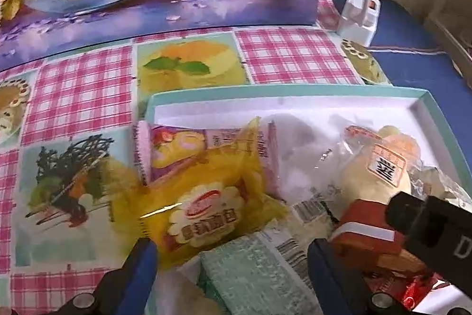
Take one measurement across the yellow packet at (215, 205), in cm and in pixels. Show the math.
Real size ≈ 4.9 cm
Endpoints: (192, 158), (231, 239)
Size in pixels = √((231 − 192)² + (239 − 158)²) = 90 px
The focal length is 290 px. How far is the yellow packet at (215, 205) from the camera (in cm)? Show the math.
Depth = focal length × real size / size in pixels = 290 × 4.9 / 90 = 15.8 cm
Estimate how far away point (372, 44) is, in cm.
33.6
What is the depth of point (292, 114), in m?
0.261
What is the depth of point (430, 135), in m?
0.260
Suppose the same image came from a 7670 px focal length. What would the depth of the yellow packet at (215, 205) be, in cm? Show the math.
Depth = focal length × real size / size in pixels = 7670 × 4.9 / 90 = 417.6 cm
